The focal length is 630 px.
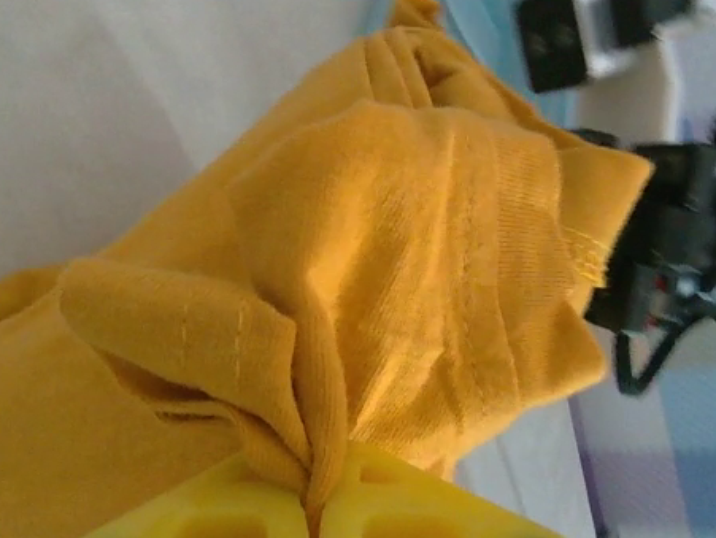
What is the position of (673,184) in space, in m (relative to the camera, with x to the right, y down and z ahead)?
(0.104, -0.028, 0.212)

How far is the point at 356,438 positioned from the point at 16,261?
0.629 feet

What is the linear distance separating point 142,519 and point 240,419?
0.61 inches

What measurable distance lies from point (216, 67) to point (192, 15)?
3.1cm

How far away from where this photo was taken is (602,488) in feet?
2.486

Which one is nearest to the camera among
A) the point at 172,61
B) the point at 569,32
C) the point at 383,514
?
the point at 383,514

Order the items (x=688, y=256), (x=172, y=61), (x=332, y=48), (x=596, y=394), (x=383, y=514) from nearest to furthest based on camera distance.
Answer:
(x=383, y=514)
(x=688, y=256)
(x=172, y=61)
(x=332, y=48)
(x=596, y=394)

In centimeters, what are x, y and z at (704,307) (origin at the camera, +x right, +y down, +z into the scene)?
(14.0, 1.5, 26.4)

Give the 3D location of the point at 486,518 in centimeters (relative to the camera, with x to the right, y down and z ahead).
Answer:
(1.4, 2.8, 7.1)

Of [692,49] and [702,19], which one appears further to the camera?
[692,49]

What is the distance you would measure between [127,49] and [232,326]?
26.4cm

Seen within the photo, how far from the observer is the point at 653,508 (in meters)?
0.730

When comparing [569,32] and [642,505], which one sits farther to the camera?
[642,505]

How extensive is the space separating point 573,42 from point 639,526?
66.9 centimetres

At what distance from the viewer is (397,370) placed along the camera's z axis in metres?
0.097

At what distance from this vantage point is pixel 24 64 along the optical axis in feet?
0.805

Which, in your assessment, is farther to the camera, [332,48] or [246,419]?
[332,48]

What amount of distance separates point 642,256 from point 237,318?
17.6 cm

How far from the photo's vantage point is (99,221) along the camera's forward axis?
263mm

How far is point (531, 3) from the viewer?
0.250 meters

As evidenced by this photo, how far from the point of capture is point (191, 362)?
7.5cm

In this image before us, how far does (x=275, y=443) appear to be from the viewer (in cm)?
7.6

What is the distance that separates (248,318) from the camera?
7.3 centimetres
